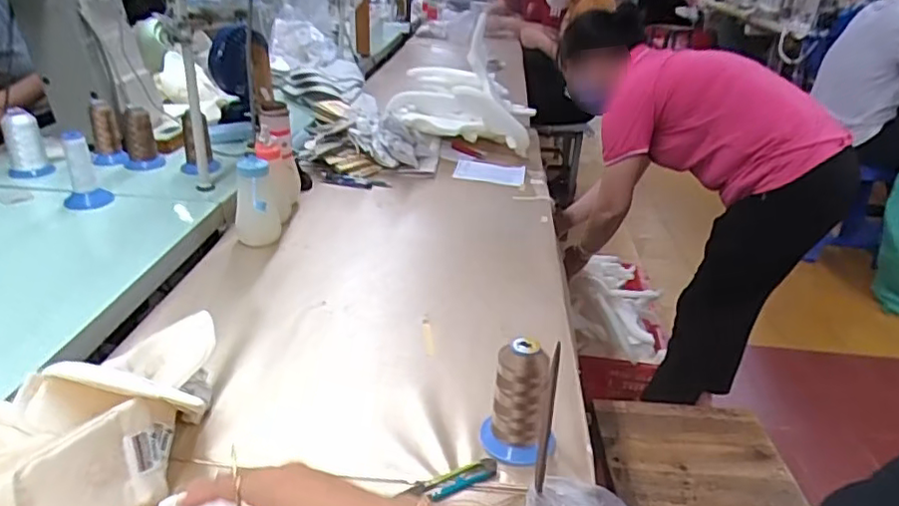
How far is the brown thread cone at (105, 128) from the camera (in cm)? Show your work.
Edge pixels: (103, 100), (110, 166)
Real size ≈ 12.3 cm
Size in pixels = √((110 − 103)² + (166 − 100)²) = 66 px
Focal length ≈ 610 px
Depth = focal length × real size ÷ size in pixels = 610 × 12.3 ÷ 66 = 113.7 cm
